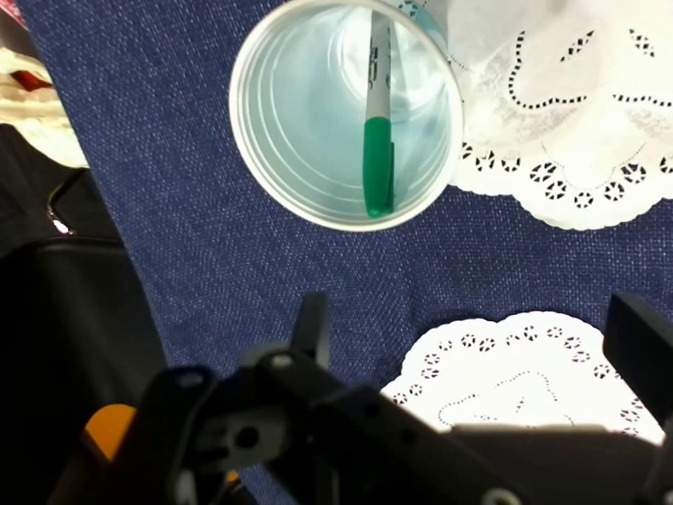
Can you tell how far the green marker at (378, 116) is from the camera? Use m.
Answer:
0.245m
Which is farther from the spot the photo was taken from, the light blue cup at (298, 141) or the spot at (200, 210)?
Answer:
the spot at (200, 210)
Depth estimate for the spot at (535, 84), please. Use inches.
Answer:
11.4in
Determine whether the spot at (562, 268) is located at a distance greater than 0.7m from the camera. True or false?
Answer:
false
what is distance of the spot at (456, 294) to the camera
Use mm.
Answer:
385mm
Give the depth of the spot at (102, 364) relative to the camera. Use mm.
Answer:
983mm
